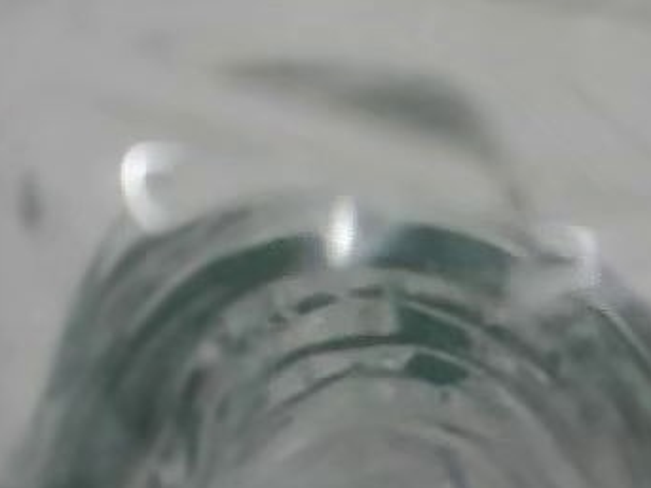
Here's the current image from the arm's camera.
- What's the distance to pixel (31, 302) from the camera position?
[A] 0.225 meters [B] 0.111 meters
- [A]
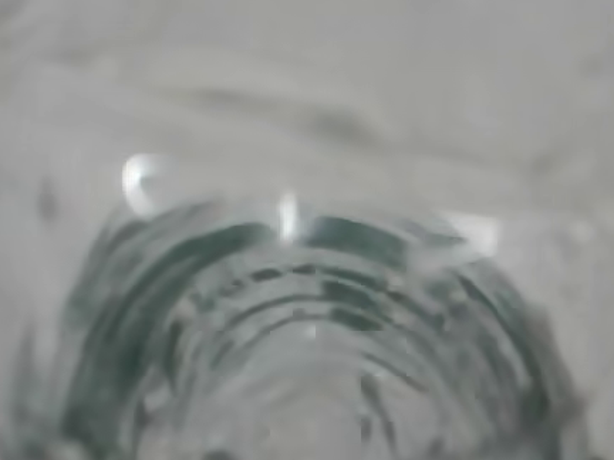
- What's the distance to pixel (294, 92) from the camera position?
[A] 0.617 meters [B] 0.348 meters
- [B]
